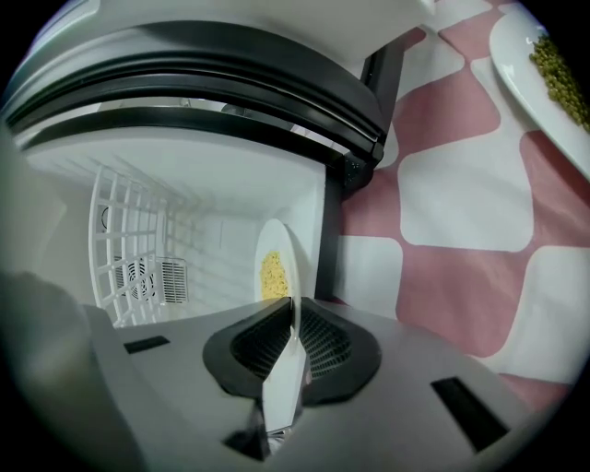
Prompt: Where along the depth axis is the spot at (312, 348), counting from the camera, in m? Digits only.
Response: 0.084

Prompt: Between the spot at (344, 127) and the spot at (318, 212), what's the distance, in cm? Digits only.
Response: 6.5

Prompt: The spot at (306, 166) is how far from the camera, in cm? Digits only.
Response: 10.8

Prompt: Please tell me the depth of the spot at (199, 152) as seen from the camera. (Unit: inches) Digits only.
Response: 3.2

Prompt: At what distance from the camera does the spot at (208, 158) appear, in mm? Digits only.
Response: 89

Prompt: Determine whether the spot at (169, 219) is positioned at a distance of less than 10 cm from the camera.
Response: no

